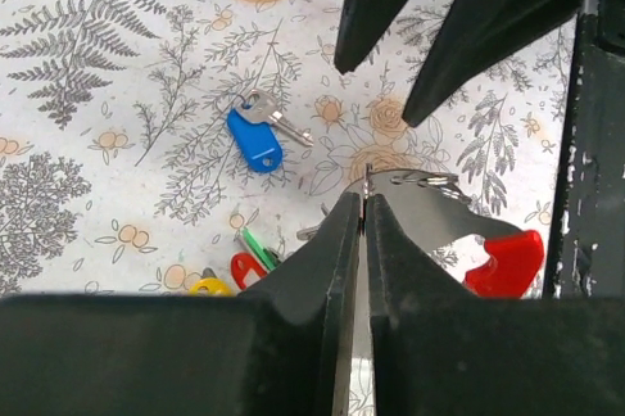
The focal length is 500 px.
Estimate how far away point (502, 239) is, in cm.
18.0
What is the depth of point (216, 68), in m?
0.323
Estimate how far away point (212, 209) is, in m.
0.281
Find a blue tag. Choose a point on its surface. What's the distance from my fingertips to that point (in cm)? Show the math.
Where the fingertips would meet: at (359, 201), depth: about 14.9 cm
Blue tag: at (259, 145), depth: about 29.9 cm
Ahead = object depth - fingertip depth = 29.9 - 14.9 = 15.0 cm
Right of the fingertips: about -6.4 cm
Down from the fingertips: about -1.4 cm
Distance = sqrt(ahead^2 + right^2 + down^2) = sqrt(15.0^2 + (-6.4)^2 + (-1.4)^2) = 16.4 cm
